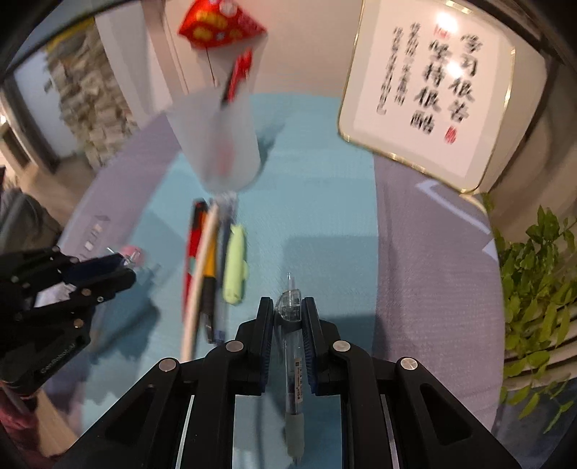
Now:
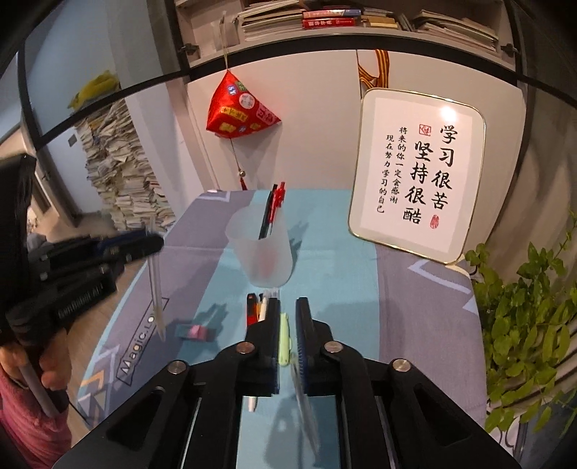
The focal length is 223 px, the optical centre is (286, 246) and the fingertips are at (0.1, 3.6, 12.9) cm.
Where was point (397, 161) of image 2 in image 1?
[406, 57]
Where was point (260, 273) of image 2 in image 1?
[214, 173]
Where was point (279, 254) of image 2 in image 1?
[241, 148]
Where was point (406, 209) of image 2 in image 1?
[415, 113]
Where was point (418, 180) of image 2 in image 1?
[432, 83]
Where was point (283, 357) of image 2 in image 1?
[232, 289]
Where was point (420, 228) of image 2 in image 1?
[432, 139]
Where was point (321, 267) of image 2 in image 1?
[298, 172]
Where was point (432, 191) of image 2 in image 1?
[449, 99]
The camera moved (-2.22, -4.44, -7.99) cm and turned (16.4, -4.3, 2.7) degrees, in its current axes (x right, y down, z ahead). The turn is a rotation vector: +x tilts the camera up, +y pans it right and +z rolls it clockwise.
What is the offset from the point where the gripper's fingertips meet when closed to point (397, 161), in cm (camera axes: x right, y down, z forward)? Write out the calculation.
Match in image 1: (406, 57)
Lens distortion: too large to triangulate
Estimated depth ≈ 27.5 cm
Right of the camera ≈ 15.9 cm
Down from the camera ≈ -12.2 cm
Offset = (right, down, depth) - fingertips = (15.9, -12.2, 27.5) - (0.1, 3.6, 12.9) = (15.8, -15.8, 14.6) cm
Would the fingertips close on that exact spot? no
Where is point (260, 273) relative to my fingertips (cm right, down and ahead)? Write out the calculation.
Match in image 1: (214, 173)
Lens distortion: too large to triangulate
Estimated depth ≈ 28.8 cm
Right of the camera = (x - centre x) · depth / focal length = (260 - 286) · 28.8 / 223 = -3.4 cm
Down from the camera = (y - centre y) · depth / focal length = (273 - 246) · 28.8 / 223 = 3.5 cm
Offset = (right, down, depth) - fingertips = (-3.4, 3.5, 28.8) - (0.1, 3.6, 12.9) = (-3.5, -0.1, 15.9) cm
Would the fingertips close on that exact spot? no
